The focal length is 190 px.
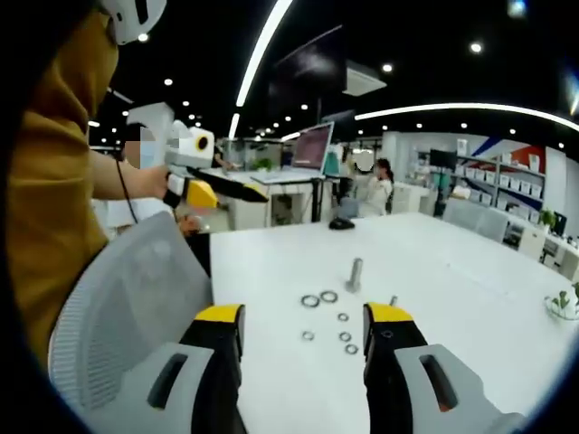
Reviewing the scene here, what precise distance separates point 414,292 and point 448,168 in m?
3.44

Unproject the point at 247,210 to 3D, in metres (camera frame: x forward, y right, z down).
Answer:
(2.297, -0.593, -0.132)

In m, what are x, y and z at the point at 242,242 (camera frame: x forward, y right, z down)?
(0.546, -0.155, 0.064)

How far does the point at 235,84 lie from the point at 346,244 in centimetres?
384.9

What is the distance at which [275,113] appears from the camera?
93.8 cm

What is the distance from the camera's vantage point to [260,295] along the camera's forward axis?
328 millimetres

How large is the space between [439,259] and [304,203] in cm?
212.5

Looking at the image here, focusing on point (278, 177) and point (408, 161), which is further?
point (408, 161)

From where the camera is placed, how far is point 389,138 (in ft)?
13.66

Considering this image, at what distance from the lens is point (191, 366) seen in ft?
0.15

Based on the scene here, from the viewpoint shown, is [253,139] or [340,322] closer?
[340,322]

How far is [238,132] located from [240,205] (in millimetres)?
3254

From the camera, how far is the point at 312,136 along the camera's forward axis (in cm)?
86.7

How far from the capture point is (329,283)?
1.221 feet

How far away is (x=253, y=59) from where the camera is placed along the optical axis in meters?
1.95

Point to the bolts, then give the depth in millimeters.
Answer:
(353, 274), 344 millimeters

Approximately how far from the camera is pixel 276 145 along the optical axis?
455.3 cm

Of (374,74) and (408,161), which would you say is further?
(408,161)
